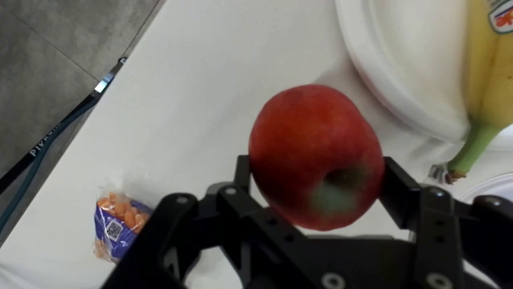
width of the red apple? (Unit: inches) About 2.3 in.
